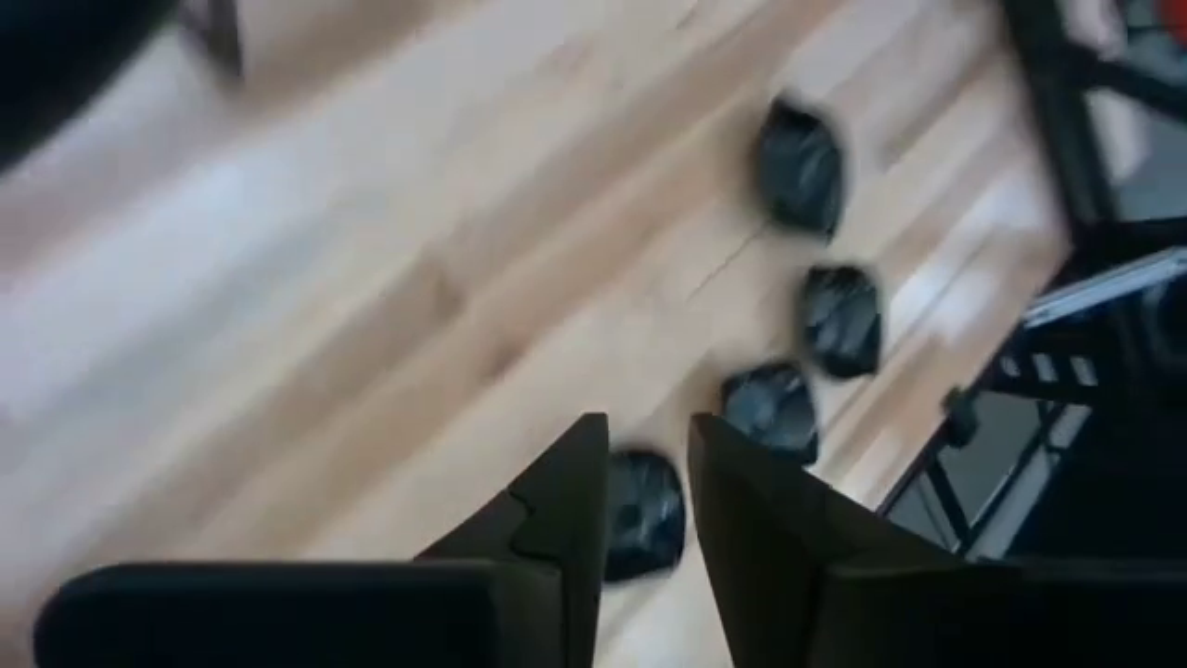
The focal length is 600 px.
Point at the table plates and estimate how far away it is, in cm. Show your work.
Position in the image: (839, 316)
Opposite edges: (836, 268), (843, 379)
Apparent span = sqrt((843 - 836)**2 + (379 - 268)**2) = 111 px
Actual span ~ 8.4 cm
Distance = focal length * actual span / apparent span = 600 * 8.4 / 111 = 45.4 cm
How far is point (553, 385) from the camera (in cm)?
36.5
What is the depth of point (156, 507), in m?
0.28
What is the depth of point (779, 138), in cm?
41.1
